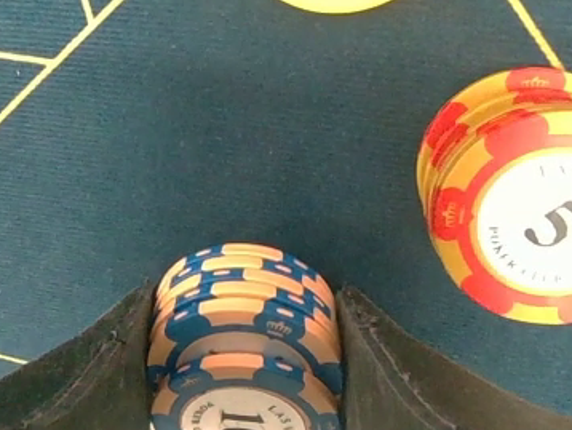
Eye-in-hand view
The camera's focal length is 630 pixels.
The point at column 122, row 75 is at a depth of 14 centimeters.
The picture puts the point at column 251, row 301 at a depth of 12 centimeters.
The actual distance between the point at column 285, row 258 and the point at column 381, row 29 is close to 5 centimeters.
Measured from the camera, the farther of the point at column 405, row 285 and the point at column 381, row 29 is the point at column 405, row 285.
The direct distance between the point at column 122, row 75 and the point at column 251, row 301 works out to 6 centimeters.
